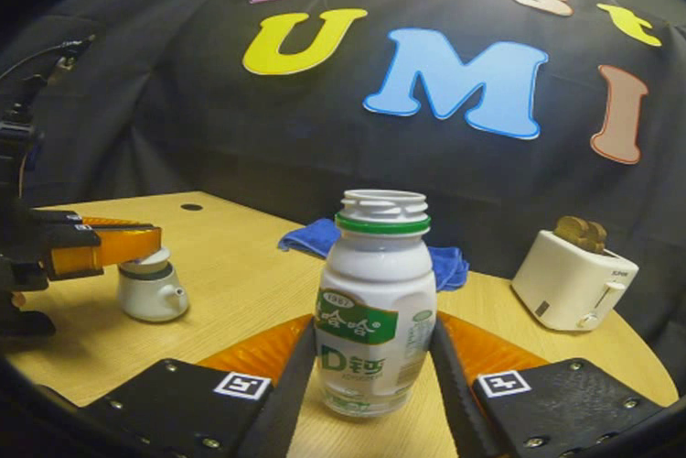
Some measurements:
Input: From the camera's view, can you rule out the bottle at (375, 294) being to the right of the white toaster at (571, 283)?
Output: yes
Input: To tow the bottle at (375, 294) over to the white toaster at (571, 283), which way should the robot drag it, left or right?
Output: right
